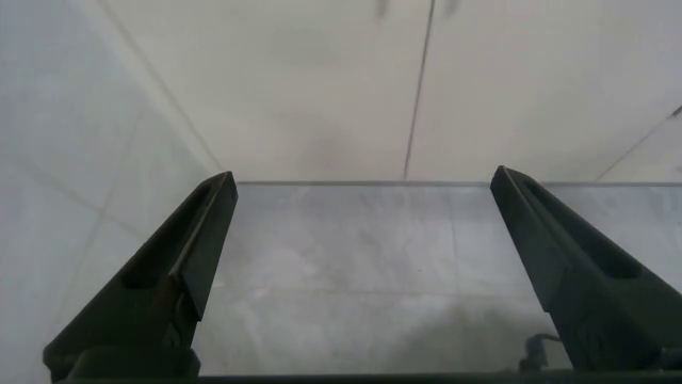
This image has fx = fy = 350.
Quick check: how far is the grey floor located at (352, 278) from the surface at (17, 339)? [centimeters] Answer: Approx. 55.5 centimeters
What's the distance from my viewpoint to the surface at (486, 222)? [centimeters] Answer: Approx. 82.6 centimeters
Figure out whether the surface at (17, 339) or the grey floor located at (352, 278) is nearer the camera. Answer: The surface at (17, 339)
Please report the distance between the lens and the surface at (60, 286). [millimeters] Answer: Approx. 399 millimeters
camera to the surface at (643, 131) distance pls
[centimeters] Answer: Approx. 59.9 centimeters
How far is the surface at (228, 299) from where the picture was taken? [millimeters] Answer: Approx. 760 millimeters
